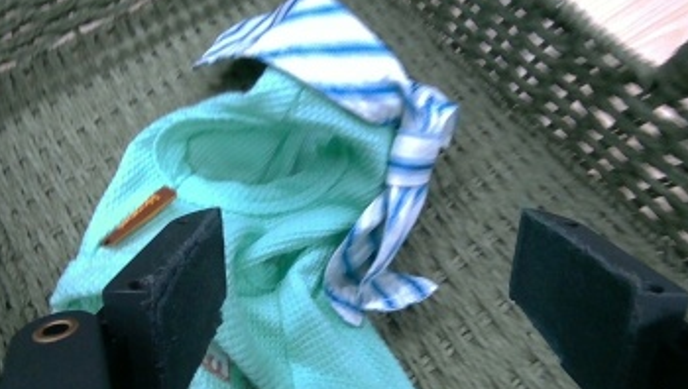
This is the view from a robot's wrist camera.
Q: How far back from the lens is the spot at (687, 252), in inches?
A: 7 in
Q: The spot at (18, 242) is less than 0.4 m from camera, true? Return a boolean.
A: true
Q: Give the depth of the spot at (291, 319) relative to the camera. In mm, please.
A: 165 mm
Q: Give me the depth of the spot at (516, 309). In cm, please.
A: 19 cm
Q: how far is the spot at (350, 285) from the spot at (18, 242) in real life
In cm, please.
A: 17 cm
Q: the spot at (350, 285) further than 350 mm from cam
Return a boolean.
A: false
